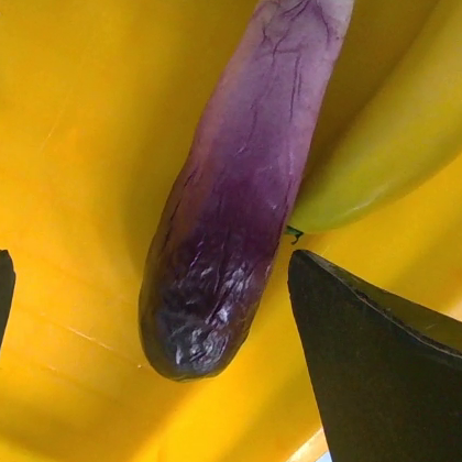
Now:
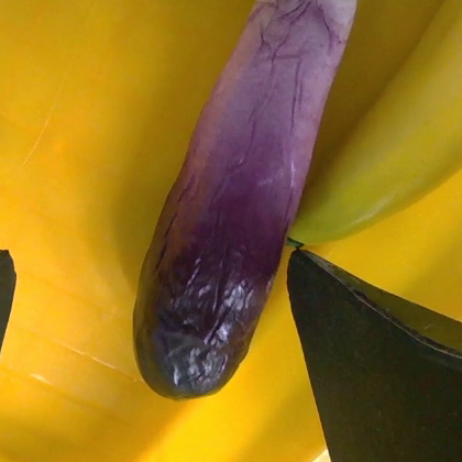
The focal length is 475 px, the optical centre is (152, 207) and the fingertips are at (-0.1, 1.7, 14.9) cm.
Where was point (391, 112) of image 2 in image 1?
[386, 105]
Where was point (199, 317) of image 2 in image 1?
[201, 297]
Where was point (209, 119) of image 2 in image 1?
[213, 110]
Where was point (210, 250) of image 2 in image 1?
[212, 233]
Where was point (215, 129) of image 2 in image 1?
[218, 119]
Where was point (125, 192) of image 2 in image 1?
[132, 180]
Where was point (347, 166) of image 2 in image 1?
[344, 157]
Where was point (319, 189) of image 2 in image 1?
[317, 179]
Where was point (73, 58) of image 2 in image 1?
[85, 53]
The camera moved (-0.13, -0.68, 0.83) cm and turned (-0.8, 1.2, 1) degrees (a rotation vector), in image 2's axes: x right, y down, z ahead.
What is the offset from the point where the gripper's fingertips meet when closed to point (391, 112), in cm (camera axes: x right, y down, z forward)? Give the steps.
Match in image 1: (386, 105)
Lens distortion: small
With the camera's turn undone = (386, 105) rotated by (0.8, -1.2, -1) degrees = (373, 95)
Parallax in x = 373 - 391 = -18 px
Pixels from centre = 373 - 152 = 221 px
Depth = (focal length * move right - pixels from centre * move ahead) / parallax = (475 * (-0.13) - 221 * 0.83) / (-18) = (-61.75 - 183.43) / (-18) = -245.18 / (-18) = 13.6 cm
Right of the camera = (x - centre x) * depth / focal length = (391 - 152) * 13.6 / 475 = 6.8 cm
Down from the camera = (y - centre y) * depth / focal length = (112 - 207) * 13.6 / 475 = -2.7 cm
Offset = (right, down, depth) - fingertips = (6.8, -2.7, 13.6) - (-0.1, 1.7, 14.9) = (6.9, -4.4, -1.3) cm
Between the fingers? no
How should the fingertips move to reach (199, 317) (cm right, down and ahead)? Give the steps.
Match in image 1: (201, 297)
Lens distortion: small
With the camera's turn undone = (201, 297) rotated by (0.8, -1.2, -1) degrees = (192, 289)
Parallax in y = 289 - 317 = -28 px
Pixels from centre = 289 - 207 = 82 px
Depth = (focal length * move down - pixels from centre * move ahead) / parallax = (475 * (-0.68) - 82 * 0.83) / (-28) = (-323 - 68.06) / (-28) = -391.06 / (-28) = 14.0 cm
Right of the camera = (x - centre x) * depth / focal length = (199 - 152) * 14.0 / 475 = 1.4 cm
Down from the camera = (y - centre y) * depth / focal length = (317 - 207) * 14.0 / 475 = 3.2 cm
Offset = (right, down, depth) - fingertips = (1.4, 3.2, 14.0) - (-0.1, 1.7, 14.9) = (1.5, 1.5, -0.9) cm
Between the fingers? yes
